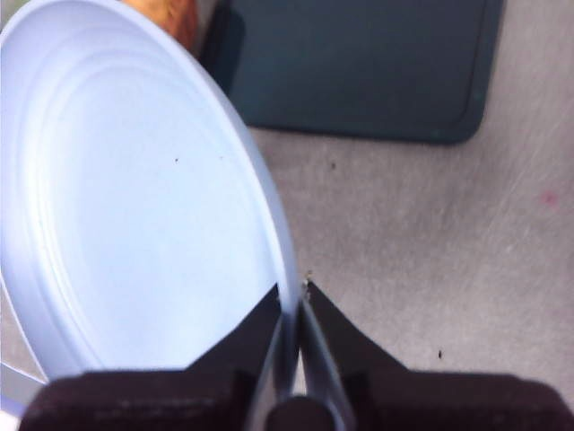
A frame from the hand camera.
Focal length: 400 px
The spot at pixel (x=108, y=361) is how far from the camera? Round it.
The spot at pixel (x=108, y=361) sits about 8 in away.
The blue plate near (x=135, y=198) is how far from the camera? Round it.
The blue plate near (x=135, y=198) sits about 7 in away.
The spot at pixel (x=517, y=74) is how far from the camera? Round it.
The spot at pixel (x=517, y=74) sits about 12 in away.
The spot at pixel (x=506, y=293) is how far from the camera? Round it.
The spot at pixel (x=506, y=293) sits about 11 in away.
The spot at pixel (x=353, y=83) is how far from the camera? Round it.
The spot at pixel (x=353, y=83) sits about 14 in away.
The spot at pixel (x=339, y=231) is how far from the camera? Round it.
The spot at pixel (x=339, y=231) sits about 13 in away.
